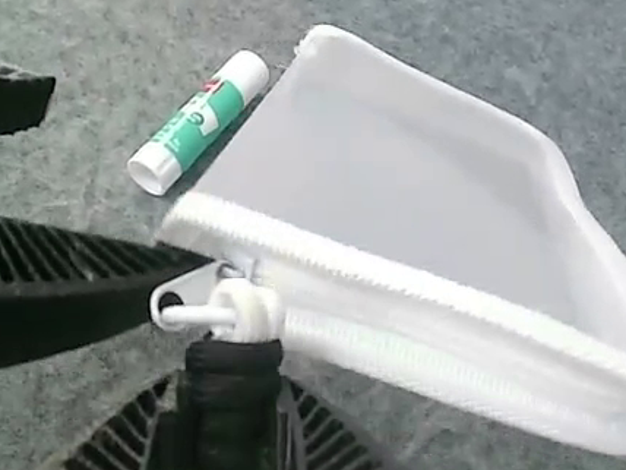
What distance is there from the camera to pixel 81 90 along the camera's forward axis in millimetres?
346

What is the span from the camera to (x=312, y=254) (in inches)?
5.70

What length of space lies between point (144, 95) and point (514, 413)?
0.266 metres

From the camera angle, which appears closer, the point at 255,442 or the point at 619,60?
the point at 255,442

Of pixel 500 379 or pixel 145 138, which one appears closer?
pixel 500 379

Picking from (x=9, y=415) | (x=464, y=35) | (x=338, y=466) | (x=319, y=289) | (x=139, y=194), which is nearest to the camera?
(x=338, y=466)

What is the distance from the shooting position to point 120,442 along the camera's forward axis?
0.338 ft

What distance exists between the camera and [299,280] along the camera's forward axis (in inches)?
5.84

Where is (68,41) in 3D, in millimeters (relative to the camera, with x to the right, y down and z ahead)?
(-135, -107, 365)

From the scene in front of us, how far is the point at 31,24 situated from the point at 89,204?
13.0 cm

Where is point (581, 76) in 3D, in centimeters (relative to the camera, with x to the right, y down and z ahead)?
(17.7, -10.4, 46.0)

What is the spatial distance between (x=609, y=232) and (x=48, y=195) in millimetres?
299

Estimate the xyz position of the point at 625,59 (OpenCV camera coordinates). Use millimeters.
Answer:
(214, -120, 481)

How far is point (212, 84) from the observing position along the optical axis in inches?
13.39

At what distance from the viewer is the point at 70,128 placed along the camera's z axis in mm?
330

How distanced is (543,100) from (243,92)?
0.668 feet

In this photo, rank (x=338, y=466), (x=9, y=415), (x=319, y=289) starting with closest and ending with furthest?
(x=338, y=466) → (x=319, y=289) → (x=9, y=415)

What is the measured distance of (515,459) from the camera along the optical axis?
24.6cm

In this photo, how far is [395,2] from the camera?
0.461 meters

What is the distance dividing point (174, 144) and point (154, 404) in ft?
0.692

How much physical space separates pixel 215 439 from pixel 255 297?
1.09 inches

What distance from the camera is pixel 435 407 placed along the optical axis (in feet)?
0.826
